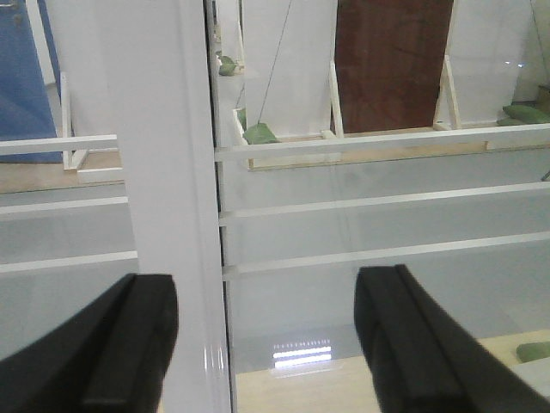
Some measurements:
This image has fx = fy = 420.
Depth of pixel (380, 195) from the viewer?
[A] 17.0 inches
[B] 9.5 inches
A
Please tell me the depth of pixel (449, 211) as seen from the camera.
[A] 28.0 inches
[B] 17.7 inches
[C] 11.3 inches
B
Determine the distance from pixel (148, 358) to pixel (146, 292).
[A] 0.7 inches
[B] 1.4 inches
A
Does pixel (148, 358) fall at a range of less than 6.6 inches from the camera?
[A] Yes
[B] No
A
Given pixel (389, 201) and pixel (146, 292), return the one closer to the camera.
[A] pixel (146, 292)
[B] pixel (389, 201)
A
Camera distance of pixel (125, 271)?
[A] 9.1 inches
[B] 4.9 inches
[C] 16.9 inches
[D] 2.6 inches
C
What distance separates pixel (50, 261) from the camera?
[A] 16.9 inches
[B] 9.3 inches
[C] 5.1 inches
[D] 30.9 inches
A
